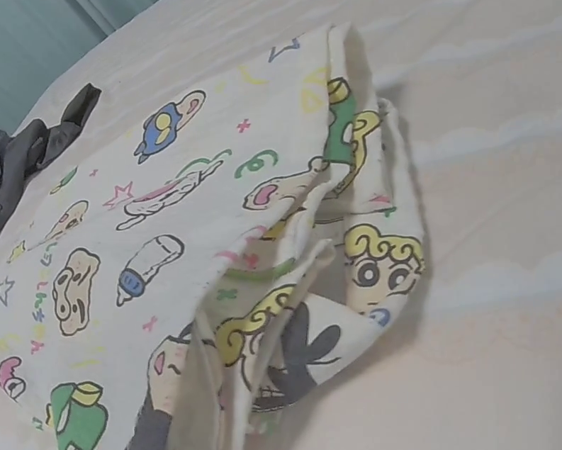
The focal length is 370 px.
**Question:** How far into the scene is the spot at pixel (87, 35), counting from the camera?
[1] 1522 millimetres
[2] 2225 millimetres
**Answer:** 1

**Question:** Give me the range from the camera to the spot at pixel (538, 246).
[1] 59 millimetres
[2] 117 millimetres
[3] 83 millimetres
**Answer:** 2

**Question:** The spot at pixel (181, 52) — depth?
[1] 233 millimetres
[2] 2115 millimetres
[3] 1014 millimetres
[4] 486 millimetres
**Answer:** 4

**Question:** How far off is the spot at pixel (37, 294) from whoever took this picture?
[1] 109 millimetres
[2] 312 millimetres
[3] 529 millimetres
[4] 184 millimetres
**Answer:** 4

**Question:** Estimate the camera's range to the spot at pixel (138, 290).
[1] 227 millimetres
[2] 134 millimetres
[3] 384 millimetres
[4] 649 millimetres
**Answer:** 2

